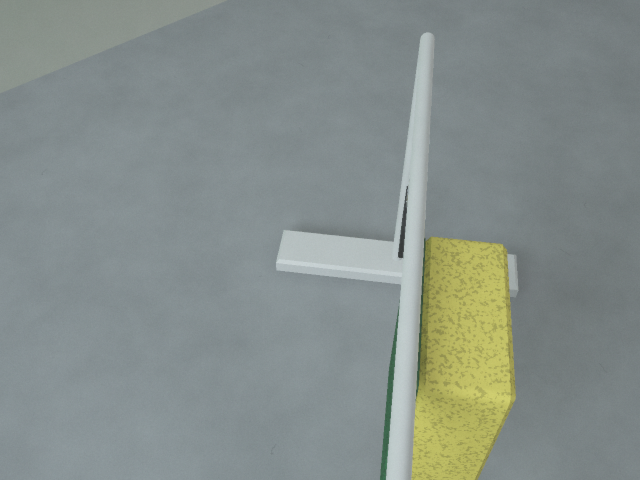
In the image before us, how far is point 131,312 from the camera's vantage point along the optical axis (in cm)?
43.1

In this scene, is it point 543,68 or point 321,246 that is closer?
point 321,246

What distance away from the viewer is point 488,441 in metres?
0.228

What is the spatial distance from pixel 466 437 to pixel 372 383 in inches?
6.78

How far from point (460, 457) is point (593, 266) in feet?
0.863

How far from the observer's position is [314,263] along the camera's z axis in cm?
44.3

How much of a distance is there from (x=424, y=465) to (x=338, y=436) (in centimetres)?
13.2

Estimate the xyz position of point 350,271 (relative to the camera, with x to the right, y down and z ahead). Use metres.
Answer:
(0.020, 0.021, 0.441)

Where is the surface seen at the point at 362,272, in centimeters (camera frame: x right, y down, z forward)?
(2.8, 2.2, 44.0)

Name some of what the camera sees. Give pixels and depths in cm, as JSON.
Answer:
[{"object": "sponge", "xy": [459, 360], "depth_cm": 21.4}]

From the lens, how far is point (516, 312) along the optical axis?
43.1 cm

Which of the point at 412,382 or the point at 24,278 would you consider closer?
the point at 412,382

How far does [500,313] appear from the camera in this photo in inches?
8.90

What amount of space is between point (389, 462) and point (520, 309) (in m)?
0.275

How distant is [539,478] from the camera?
360 millimetres

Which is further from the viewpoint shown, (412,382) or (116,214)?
(116,214)

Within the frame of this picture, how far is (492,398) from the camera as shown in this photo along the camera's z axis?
20.7 centimetres

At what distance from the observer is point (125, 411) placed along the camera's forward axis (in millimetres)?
386
